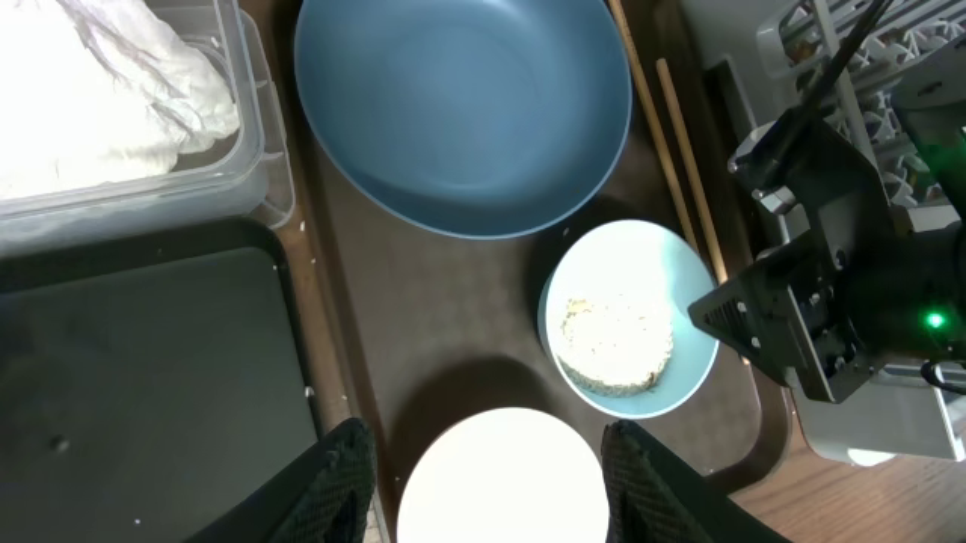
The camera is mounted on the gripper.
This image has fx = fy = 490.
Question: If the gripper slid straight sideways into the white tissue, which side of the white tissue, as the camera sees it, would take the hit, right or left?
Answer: right

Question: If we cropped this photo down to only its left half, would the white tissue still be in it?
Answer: yes

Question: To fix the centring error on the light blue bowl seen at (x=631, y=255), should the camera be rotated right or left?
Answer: right

